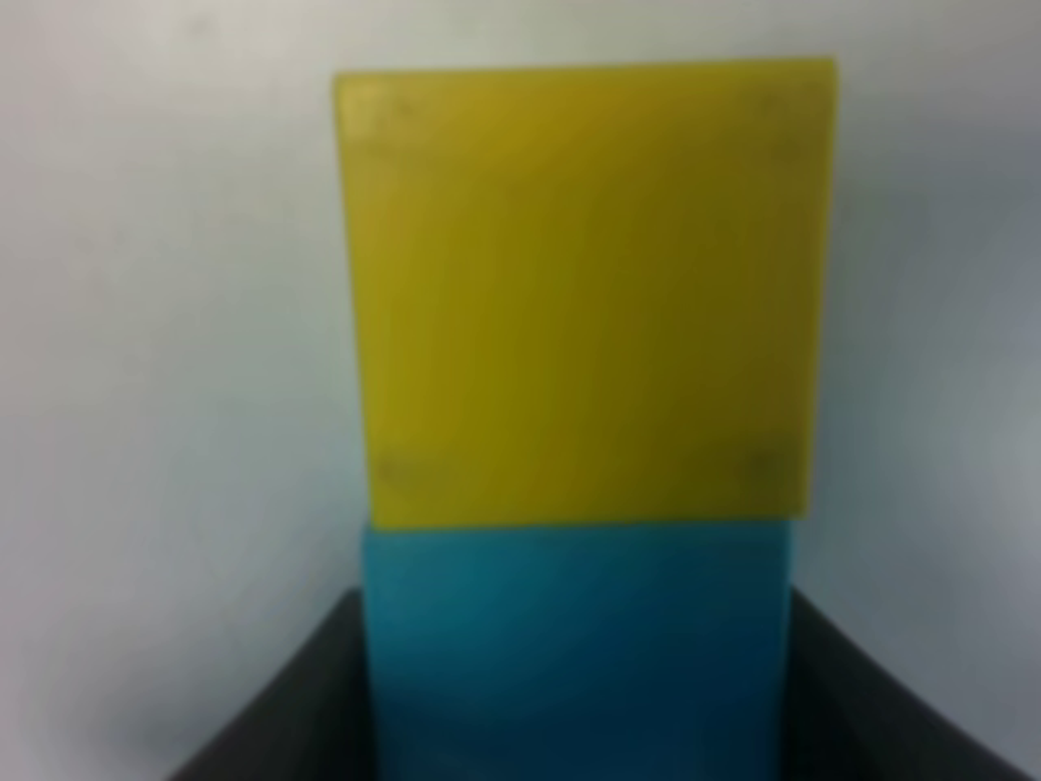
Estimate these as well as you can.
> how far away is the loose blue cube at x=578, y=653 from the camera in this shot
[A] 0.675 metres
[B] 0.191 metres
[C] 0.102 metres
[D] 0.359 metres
[C]
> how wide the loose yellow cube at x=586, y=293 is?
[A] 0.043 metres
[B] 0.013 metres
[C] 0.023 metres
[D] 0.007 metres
[A]
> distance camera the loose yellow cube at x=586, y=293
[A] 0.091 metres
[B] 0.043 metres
[A]
